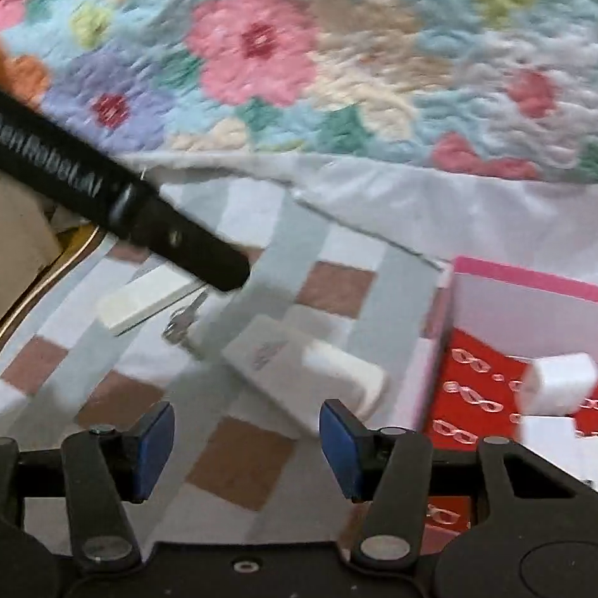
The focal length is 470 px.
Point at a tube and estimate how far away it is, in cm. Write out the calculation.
Pixel: (302, 367)
Opposite edges: (226, 345), (372, 412)
Span in pixels = √((372 − 226)² + (412 − 345)²) = 161 px
Physical span ≈ 14.0 cm
Depth = focal length × physical span / span in pixels = 470 × 14.0 / 161 = 40.9 cm
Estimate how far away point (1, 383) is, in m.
0.474
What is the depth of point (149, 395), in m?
0.430
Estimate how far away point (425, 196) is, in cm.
43.4
